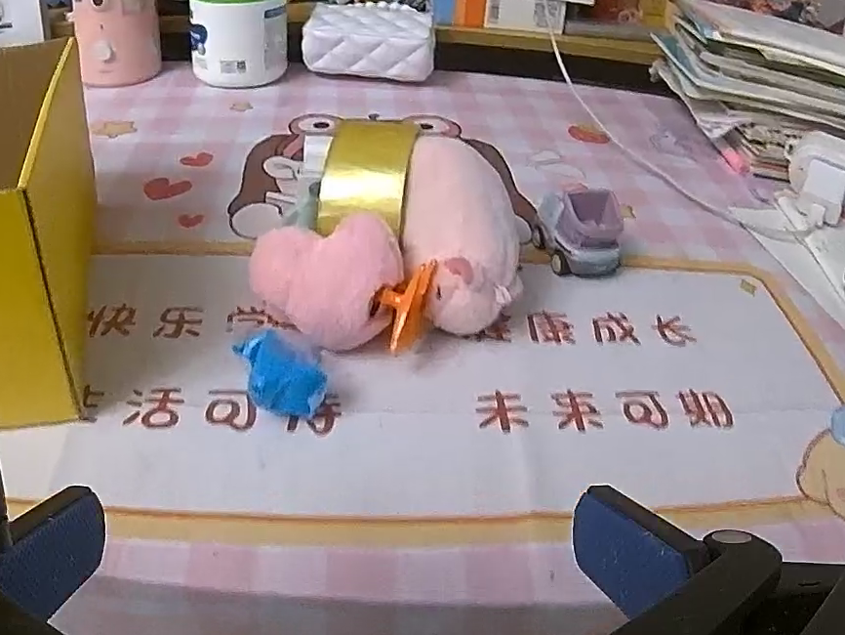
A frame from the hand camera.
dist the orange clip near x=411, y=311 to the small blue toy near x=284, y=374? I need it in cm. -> roughly 6.9 centimetres
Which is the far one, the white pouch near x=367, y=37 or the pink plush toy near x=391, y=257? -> It's the white pouch.
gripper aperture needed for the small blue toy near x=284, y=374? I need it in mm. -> It's about 34 millimetres across.
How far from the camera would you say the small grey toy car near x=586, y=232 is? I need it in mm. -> It's 410 millimetres away.
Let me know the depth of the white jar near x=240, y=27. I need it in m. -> That's 0.631 metres.
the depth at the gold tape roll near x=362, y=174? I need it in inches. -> Around 14.6 inches.
